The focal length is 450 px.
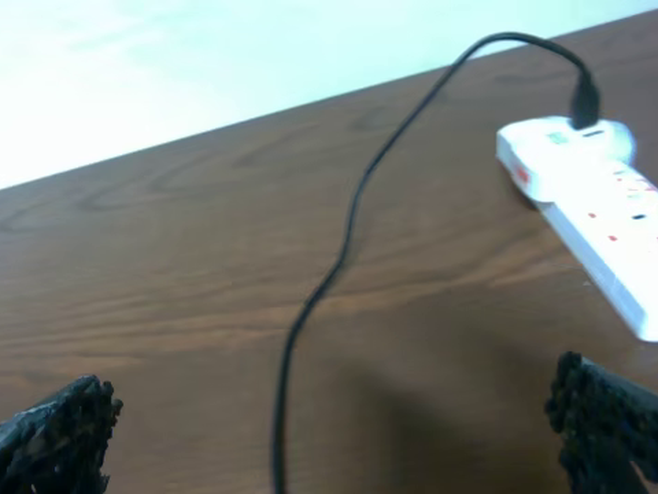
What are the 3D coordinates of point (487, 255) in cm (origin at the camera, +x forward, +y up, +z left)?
(31.3, -0.6, -11.0)

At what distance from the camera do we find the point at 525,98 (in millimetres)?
454

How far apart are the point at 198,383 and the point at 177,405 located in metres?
0.018

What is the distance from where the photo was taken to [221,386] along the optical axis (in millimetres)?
284

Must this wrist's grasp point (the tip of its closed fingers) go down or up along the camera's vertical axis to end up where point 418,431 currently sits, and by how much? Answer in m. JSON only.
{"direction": "down", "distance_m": 0.063}

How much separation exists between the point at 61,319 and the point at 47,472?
1.145 feet

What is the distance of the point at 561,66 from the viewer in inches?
19.05

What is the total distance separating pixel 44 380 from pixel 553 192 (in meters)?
0.384

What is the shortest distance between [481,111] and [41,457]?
0.466 m

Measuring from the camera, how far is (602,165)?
28.4cm

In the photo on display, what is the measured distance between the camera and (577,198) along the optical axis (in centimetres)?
29.6

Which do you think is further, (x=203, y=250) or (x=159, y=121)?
(x=159, y=121)

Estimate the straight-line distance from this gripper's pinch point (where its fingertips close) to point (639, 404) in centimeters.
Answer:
5.8

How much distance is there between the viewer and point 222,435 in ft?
0.850

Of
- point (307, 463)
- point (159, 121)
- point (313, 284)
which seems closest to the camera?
point (307, 463)

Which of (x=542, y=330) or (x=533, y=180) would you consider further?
(x=533, y=180)

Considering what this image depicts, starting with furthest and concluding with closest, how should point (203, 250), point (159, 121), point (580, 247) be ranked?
point (159, 121) > point (203, 250) > point (580, 247)

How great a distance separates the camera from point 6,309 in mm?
395

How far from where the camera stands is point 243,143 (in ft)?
1.722

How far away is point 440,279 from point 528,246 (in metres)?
0.065

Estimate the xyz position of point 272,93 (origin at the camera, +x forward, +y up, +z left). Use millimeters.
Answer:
(548, 190, 71)

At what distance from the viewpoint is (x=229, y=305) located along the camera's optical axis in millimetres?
335

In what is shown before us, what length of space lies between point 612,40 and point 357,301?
44.3 cm

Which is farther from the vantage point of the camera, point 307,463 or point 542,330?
point 542,330

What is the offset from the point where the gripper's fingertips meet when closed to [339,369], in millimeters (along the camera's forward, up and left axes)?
(179, -41, -9)

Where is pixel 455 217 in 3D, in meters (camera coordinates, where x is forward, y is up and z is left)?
(0.350, 0.023, -0.099)

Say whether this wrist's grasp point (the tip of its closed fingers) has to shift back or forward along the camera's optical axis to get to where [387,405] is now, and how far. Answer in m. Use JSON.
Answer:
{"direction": "forward", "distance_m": 0.155}
